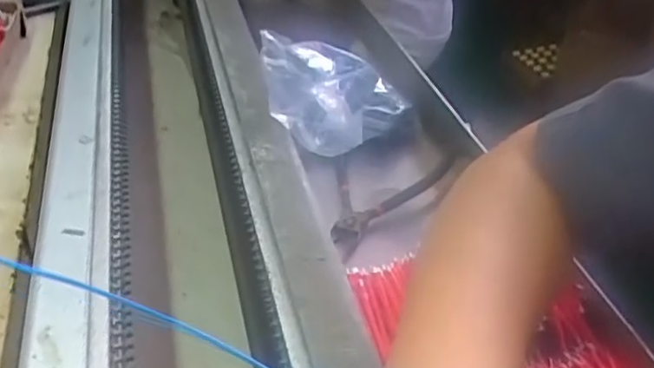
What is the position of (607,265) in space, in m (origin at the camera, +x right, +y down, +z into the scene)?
(0.159, 0.046, 0.323)

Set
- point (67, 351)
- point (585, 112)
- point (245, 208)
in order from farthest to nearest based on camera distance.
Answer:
point (245, 208) → point (67, 351) → point (585, 112)

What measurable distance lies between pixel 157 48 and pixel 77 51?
0.226 meters

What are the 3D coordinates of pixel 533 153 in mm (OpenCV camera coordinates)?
(116, -17, 318)

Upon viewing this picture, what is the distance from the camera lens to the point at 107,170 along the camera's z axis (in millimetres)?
463

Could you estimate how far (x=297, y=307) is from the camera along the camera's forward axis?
1.169 ft

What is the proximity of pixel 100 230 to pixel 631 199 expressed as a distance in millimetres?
342

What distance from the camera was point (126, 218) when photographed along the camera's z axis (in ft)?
1.578

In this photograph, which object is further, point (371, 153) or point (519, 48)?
point (519, 48)

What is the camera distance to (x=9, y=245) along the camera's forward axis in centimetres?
43.6

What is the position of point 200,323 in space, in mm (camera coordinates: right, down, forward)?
(-109, 120, 492)

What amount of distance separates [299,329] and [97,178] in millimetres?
215

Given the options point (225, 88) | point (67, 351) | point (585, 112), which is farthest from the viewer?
point (225, 88)

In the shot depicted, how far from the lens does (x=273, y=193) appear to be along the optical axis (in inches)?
17.17

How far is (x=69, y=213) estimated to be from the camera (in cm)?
41.8

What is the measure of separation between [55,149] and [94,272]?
159 millimetres

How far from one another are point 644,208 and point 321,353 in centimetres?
19.2

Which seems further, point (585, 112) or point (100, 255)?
point (100, 255)

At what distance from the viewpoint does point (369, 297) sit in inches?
15.18

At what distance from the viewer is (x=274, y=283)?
1.229 ft

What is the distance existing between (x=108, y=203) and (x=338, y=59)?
11.78 inches

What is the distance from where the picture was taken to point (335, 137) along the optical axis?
20.69 inches

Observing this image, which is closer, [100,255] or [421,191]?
[100,255]
